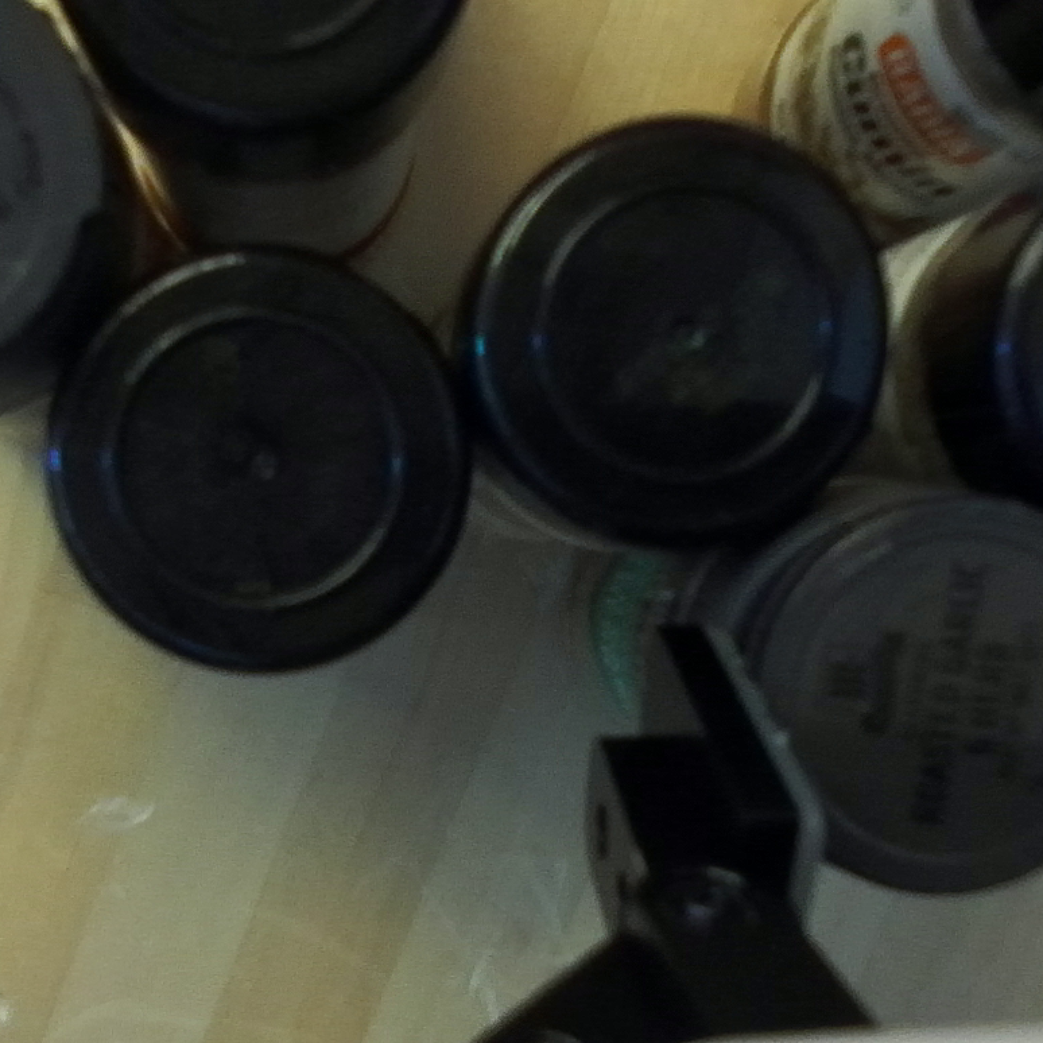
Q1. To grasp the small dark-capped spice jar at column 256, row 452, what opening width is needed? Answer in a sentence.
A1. The width across the small dark-capped spice jar at column 256, row 452 works out to 42 mm.

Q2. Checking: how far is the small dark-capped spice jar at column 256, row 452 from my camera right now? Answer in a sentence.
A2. The small dark-capped spice jar at column 256, row 452 has a depth from the camera of 146 mm.

